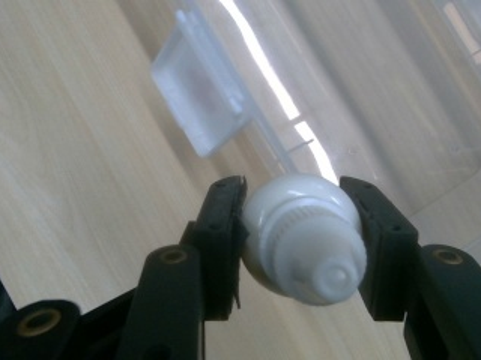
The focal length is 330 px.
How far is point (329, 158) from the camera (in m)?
0.267
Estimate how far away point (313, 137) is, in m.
0.267
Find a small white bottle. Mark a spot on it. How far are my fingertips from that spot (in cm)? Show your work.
Where the fingertips would meet: pixel (285, 198), depth ≈ 11.2 cm
Small white bottle: pixel (304, 236), depth ≈ 6.9 cm
Ahead = object depth − fingertip depth = 6.9 − 11.2 = -4.3 cm
Right of the fingertips ≈ 0.1 cm
Down from the fingertips ≈ 0.5 cm
Total distance = √(ahead² + right² + down²) = √((-4.3)² + 0.1² + 0.5²) = 4.3 cm
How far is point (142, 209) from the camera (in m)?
0.252
